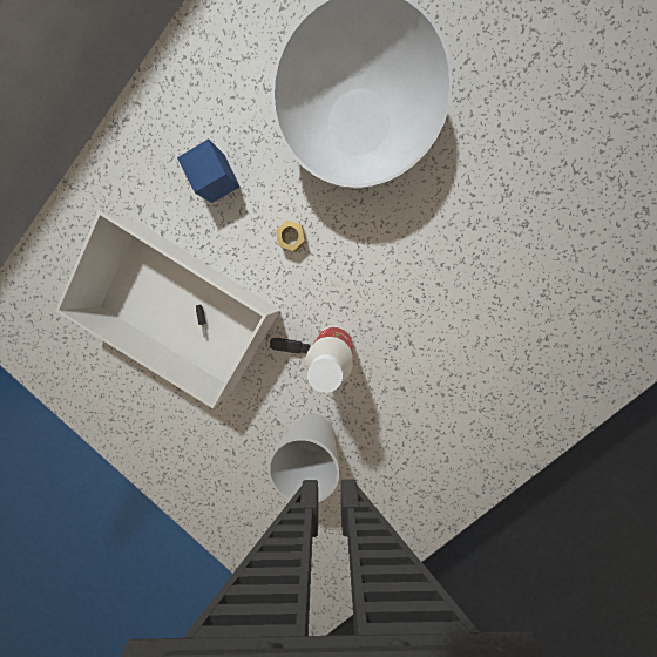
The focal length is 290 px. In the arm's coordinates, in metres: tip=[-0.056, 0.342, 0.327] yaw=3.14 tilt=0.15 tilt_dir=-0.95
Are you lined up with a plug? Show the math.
Plug: pixel (201, 318)
Going straight down, the gripper lands at: (344, 359)
Gap right in the picture: about -0.186 m
Gap up in the picture: about 0.057 m
Picture right, in the arm's axes = (cos(yaw), sin(yaw)) = (cos(3.14), sin(3.14)) = (-1.000, 0.002)
Picture up, in the arm's axes = (-sin(yaw), cos(yaw)) = (-0.002, -1.000)
Move = gap right * picture right + gap up * picture up = -0.186 * (-1.000, 0.002) + 0.057 * (-0.002, -1.000) = (0.186, -0.057) m
New position = tip + move = (-0.056, 0.342) + (0.186, -0.057) = (0.130, 0.285) m
Length of the move = sqrt(0.186^2 + (-0.057)^2) = 0.195 m
Lined up (within 0.02 m)? 0.195 >= 0.02, so no
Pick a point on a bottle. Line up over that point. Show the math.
Bottle: pixel (326, 365)
Going straight down, the gripper lands at: (344, 359)
Gap right in the picture: about -0.011 m
Gap up in the picture: about 0.031 m (measured parallel to the ground, though from here the point appears below the landing spot)
Picture right, in the arm's axes = (cos(yaw), sin(yaw)) = (cos(3.14), sin(3.14)) = (-1.000, 0.002)
Picture up, in the arm's axes = (-sin(yaw), cos(yaw)) = (-0.002, -1.000)
Move = gap right * picture right + gap up * picture up = -0.011 * (-1.000, 0.002) + 0.031 * (-0.002, -1.000) = (0.011, -0.031) m
New position = tip + move = (-0.056, 0.342) + (0.011, -0.031) = (-0.045, 0.311) m
Length of the move = sqrt(0.011^2 + (-0.031)^2) = 0.033 m
Lined up before the move (within 0.02 m)? 0.033 >= 0.02, so no
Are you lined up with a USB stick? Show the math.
USB stick: pixel (289, 345)
Going straight down, the gripper lands at: (344, 359)
Gap right in the picture: about -0.072 m
Gap up in the picture: about 0.021 m
Picture right, in the arm's axes = (cos(yaw), sin(yaw)) = (cos(3.14), sin(3.14)) = (-1.000, 0.002)
Picture up, in the arm's axes = (-sin(yaw), cos(yaw)) = (-0.002, -1.000)
Move = gap right * picture right + gap up * picture up = -0.072 * (-1.000, 0.002) + 0.021 * (-0.002, -1.000) = (0.072, -0.021) m
New position = tip + move = (-0.056, 0.342) + (0.072, -0.021) = (0.016, 0.321) m
Length of the move = sqrt(0.072^2 + (-0.021)^2) = 0.075 m
Lined up (within 0.02 m)? 0.075 >= 0.02, so no
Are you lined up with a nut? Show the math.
Nut: pixel (285, 230)
Going straight down, the gripper lands at: (344, 359)
Gap right in the picture: about -0.071 m
Gap up in the picture: about 0.165 m
Picture right, in the arm's axes = (cos(yaw), sin(yaw)) = (cos(3.14), sin(3.14)) = (-1.000, 0.002)
Picture up, in the arm's axes = (-sin(yaw), cos(yaw)) = (-0.002, -1.000)
Move = gap right * picture right + gap up * picture up = -0.071 * (-1.000, 0.002) + 0.165 * (-0.002, -1.000) = (0.071, -0.165) m
New position = tip + move = (-0.056, 0.342) + (0.071, -0.165) = (0.015, 0.177) m
Length of the move = sqrt(0.071^2 + (-0.165)^2) = 0.180 m
Lined up (within 0.02 m)? 0.180 >= 0.02, so no
